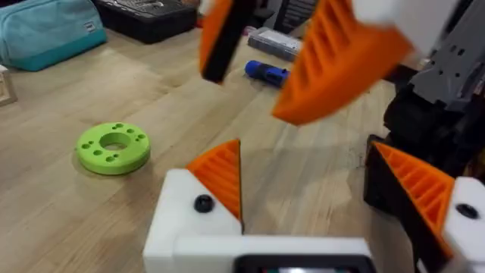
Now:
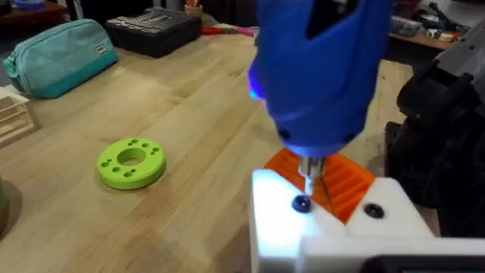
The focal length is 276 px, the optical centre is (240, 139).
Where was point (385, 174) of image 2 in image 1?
[365, 184]
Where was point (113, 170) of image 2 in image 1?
[94, 153]
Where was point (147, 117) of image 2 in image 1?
[133, 103]
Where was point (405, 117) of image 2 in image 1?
[388, 131]
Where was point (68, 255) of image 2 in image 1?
[38, 237]
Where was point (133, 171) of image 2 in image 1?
[116, 156]
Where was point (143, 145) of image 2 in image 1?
[128, 130]
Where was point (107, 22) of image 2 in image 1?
[99, 0]
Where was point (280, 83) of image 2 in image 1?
moved
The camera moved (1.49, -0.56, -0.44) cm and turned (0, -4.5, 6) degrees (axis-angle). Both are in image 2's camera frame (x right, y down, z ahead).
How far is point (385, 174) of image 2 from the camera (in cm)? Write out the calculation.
Same point in image 1: (365, 184)
Lens distortion: small
Corrected for the turn = (365, 184) rotated by (0, 4.5, -6) degrees = (396, 171)
Disparity in x = 396 - 385 = 11 px
Pixels from centre = 396 - 240 = 156 px
Depth = (focal length * move right - pixels from centre * move ahead) / disparity = (276 * 1.49 - 156 * (-0.44)) / 11 = (411.24 - (-68.64)) / 11 = 479.88 / 11 = 43.6 cm
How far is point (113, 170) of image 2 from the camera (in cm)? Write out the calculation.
Same point in image 1: (94, 153)
Lens distortion: small
Corrected for the turn = (94, 153) rotated by (0, 4.5, -6) degrees = (123, 166)
Disparity in x = 123 - 113 = 10 px
Pixels from centre = 123 - 240 = -117 px
Depth = (focal length * move right - pixels from centre * move ahead) / disparity = (276 * 1.49 - (-117) * (-0.44)) / 10 = (411.24 - 51.48) / 10 = 359.76 / 10 = 36.0 cm
